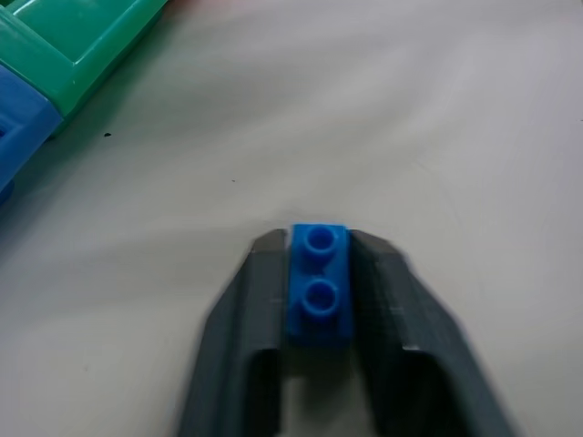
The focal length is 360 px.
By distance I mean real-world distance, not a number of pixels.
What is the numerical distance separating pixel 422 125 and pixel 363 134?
0.077 ft

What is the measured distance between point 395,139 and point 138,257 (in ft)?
0.326

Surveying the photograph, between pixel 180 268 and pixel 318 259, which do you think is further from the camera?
pixel 180 268

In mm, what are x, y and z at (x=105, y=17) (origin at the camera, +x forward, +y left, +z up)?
(130, 68, 75)

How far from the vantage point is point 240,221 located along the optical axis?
0.117m

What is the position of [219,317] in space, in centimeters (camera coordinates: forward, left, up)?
(6.7, 1.3, -1.8)

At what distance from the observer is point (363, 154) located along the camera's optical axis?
0.132 m

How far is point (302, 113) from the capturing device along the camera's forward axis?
14.4 centimetres

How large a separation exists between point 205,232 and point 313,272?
44mm

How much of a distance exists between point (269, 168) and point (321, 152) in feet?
0.067

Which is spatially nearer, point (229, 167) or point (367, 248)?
point (367, 248)

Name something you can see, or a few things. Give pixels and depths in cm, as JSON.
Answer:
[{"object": "small blue block", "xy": [319, 283], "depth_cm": 8.3}]

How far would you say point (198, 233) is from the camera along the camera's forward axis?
0.116 metres

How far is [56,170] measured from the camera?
0.445 ft

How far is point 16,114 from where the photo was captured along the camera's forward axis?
102 mm

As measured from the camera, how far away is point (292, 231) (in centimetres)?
9.6

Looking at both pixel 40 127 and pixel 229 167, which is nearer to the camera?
pixel 40 127

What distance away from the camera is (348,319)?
8.3 cm
